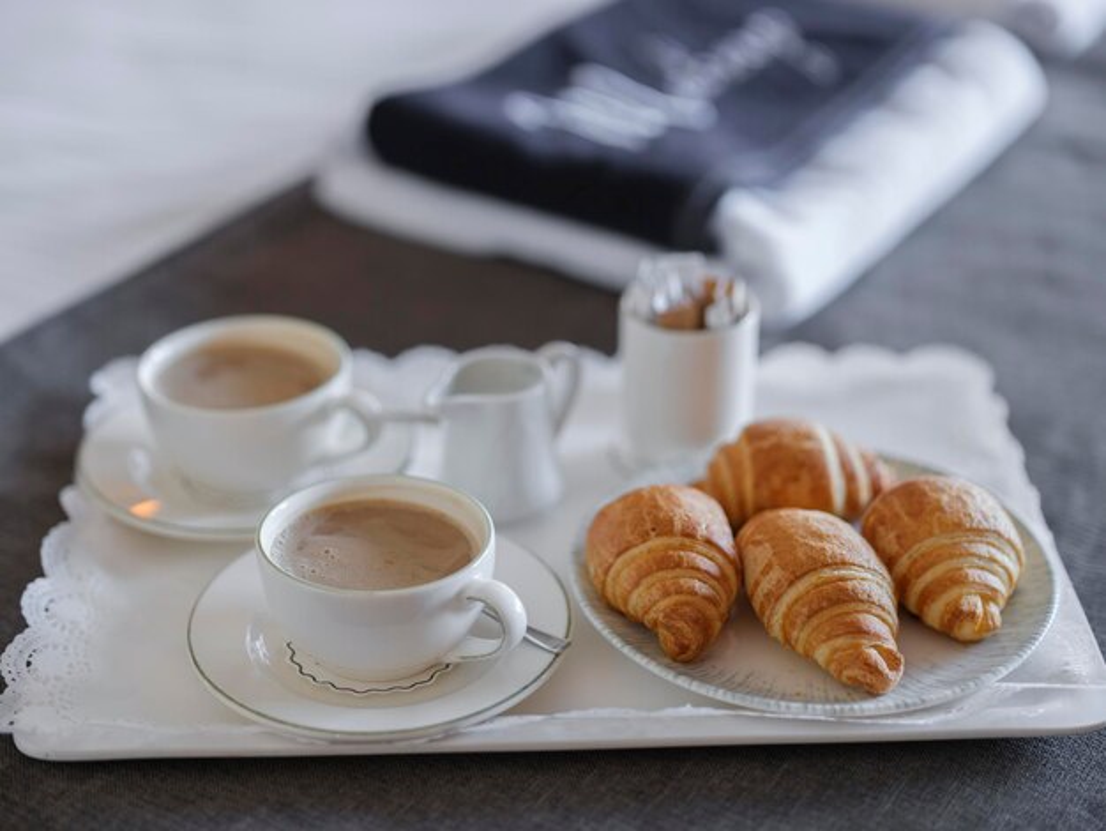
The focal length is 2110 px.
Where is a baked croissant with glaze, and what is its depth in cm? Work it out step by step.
Position in the image: (794, 471)
Edges: (707, 471), (889, 472)
Span in the image = √((889 - 707)² + (472 - 471)²) = 182 px
Physical span ≈ 7.8 cm
Depth = focal length · physical span / span in the image = 2110 · 7.8 / 182 = 90.4 cm
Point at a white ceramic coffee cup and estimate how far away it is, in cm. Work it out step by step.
Position in the image: (391, 610)
Edges: (260, 571), (525, 610)
Span in the image = √((525 - 260)² + (610 - 571)²) = 268 px
Physical span ≈ 10.4 cm
Depth = focal length · physical span / span in the image = 2110 · 10.4 / 268 = 81.9 cm
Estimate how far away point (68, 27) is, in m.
1.59
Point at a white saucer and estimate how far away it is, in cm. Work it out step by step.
Position in the image: (361, 704)
Edges: (195, 665), (559, 662)
Span in the image = √((559 - 195)² + (665 - 662)²) = 364 px
Physical span ≈ 14.4 cm
Depth = focal length · physical span / span in the image = 2110 · 14.4 / 364 = 83.5 cm
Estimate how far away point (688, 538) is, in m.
0.85
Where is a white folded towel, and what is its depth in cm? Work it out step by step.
Position in the image: (765, 220)
Edges: (331, 209), (1036, 114)
Span in the image = √((1036 - 331)² + (209 - 114)²) = 711 px
Physical span ≈ 42.2 cm
Depth = focal length · physical span / span in the image = 2110 · 42.2 / 711 = 125.2 cm
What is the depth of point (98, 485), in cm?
96.8
